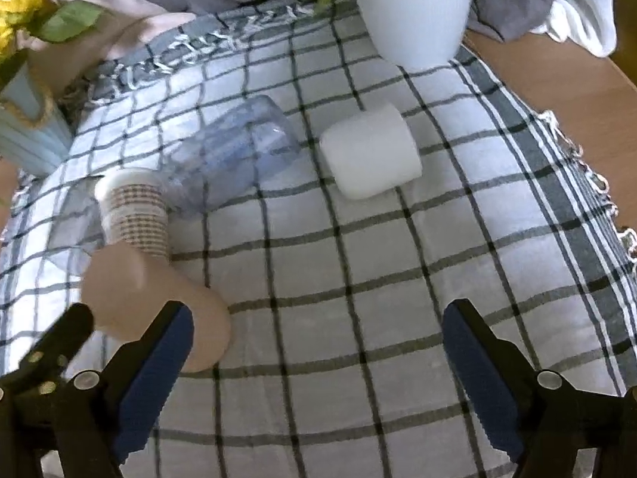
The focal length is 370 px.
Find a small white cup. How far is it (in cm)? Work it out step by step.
Position in the image: (372, 155)
Opposite edges: (331, 171), (411, 134)
Span in pixels = sqrt((411 - 331)**2 + (171 - 134)**2) = 88 px
True span ~ 6.6 cm
Distance = focal length * true span / span in pixels = 370 * 6.6 / 88 = 27.8 cm
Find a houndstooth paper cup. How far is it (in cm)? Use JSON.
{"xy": [133, 214], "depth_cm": 28.4}
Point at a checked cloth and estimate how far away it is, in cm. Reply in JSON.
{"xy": [333, 427], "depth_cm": 21.3}
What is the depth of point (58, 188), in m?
0.432
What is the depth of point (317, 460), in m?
0.203
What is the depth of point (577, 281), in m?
0.211
